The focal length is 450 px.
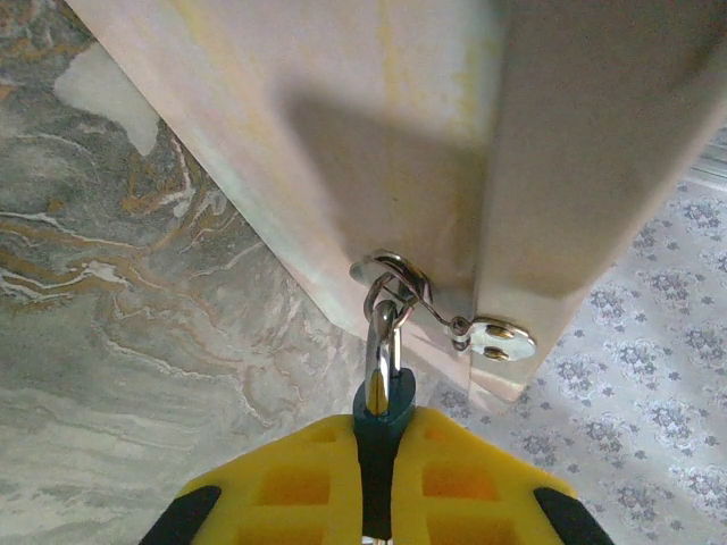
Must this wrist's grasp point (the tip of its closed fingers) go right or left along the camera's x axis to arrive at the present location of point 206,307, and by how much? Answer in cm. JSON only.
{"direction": "left", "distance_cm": 4.8}

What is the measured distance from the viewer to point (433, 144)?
0.192ft

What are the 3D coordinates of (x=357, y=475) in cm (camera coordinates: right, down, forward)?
(-0.2, 3.0, 6.6)

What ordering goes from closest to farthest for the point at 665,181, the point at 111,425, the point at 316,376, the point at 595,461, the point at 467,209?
1. the point at 665,181
2. the point at 467,209
3. the point at 111,425
4. the point at 316,376
5. the point at 595,461

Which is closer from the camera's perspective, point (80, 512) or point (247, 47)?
point (247, 47)

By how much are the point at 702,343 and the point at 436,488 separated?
0.695m

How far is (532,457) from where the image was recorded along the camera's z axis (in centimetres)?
62.1

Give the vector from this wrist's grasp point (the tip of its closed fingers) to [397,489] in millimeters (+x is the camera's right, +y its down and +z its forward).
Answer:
(3, -5, -31)

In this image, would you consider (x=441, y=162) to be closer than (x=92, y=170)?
Yes

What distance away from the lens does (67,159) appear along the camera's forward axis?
78 mm

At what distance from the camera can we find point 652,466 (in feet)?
1.905

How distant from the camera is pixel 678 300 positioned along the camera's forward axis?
0.622 metres

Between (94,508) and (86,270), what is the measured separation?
0.074 metres

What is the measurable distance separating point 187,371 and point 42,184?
72mm

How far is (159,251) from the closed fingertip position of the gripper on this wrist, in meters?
0.066

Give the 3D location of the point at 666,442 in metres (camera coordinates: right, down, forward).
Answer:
(0.394, 0.224, 0.584)

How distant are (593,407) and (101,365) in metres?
0.658

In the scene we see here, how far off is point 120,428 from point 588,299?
0.665 m

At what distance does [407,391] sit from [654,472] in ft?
2.163

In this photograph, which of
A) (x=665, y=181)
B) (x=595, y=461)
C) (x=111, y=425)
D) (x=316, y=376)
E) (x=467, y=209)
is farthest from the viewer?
(x=595, y=461)

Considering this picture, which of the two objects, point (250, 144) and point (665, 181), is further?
point (250, 144)

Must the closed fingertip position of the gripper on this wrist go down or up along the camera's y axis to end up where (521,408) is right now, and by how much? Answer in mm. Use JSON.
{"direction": "down", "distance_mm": 160}

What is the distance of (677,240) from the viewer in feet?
2.104

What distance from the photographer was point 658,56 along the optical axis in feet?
0.119

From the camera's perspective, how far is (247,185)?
105 millimetres

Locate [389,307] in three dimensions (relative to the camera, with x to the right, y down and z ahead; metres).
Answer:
(0.004, 0.007, 0.089)

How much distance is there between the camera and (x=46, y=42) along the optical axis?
6.8 centimetres
